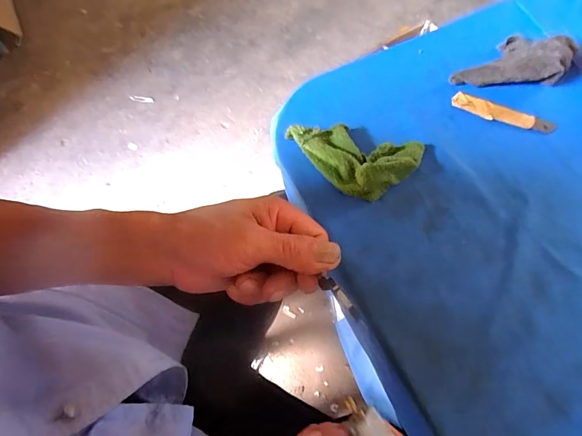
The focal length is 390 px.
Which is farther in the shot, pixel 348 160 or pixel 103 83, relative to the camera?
pixel 103 83

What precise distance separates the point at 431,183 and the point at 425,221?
4.5 centimetres

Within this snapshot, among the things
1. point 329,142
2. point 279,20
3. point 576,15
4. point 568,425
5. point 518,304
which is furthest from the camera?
point 279,20

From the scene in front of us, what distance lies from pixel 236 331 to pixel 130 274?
1.845ft

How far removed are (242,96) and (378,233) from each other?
1.068m

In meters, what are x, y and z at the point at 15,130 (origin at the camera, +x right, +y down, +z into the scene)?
(-0.896, -0.287, 1.266)

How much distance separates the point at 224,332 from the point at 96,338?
0.474m

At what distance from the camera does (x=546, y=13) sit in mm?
495

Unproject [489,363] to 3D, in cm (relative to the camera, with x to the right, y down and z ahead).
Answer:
(17.2, 12.6, 33.6)

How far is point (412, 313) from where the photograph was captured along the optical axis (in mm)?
355

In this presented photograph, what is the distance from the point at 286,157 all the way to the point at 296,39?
1109 mm

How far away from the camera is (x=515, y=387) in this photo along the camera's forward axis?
12.83 inches

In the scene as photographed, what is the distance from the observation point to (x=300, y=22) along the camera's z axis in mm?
1376

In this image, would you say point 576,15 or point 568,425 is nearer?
point 568,425

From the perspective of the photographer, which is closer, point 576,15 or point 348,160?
point 348,160

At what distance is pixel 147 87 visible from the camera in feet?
4.366

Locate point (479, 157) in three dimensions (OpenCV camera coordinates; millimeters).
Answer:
(206, -67, 425)

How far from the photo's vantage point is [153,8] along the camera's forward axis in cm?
145.9

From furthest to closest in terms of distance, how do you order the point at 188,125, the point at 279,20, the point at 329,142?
the point at 279,20 → the point at 188,125 → the point at 329,142

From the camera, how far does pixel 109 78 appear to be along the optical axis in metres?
1.364

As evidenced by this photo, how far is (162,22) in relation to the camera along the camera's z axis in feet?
4.744

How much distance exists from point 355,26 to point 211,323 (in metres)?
1.131

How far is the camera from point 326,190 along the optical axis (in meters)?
0.417
